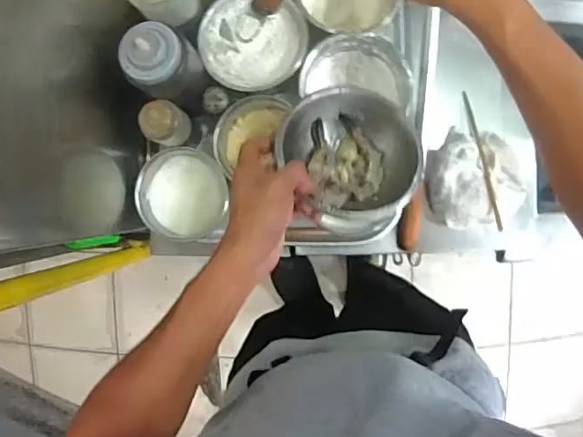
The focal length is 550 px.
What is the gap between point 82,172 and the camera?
2.159 ft

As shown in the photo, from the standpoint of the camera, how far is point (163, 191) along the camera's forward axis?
732mm

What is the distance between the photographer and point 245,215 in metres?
0.49

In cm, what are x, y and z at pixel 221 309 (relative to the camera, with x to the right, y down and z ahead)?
(-6.2, 8.2, 48.2)

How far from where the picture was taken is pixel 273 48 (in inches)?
26.75

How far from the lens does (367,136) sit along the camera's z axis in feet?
1.99

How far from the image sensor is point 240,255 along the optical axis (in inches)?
19.27

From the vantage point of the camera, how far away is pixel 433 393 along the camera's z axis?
45.4 centimetres

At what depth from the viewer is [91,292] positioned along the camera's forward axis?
1.53 metres

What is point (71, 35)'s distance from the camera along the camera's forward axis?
57.2 cm
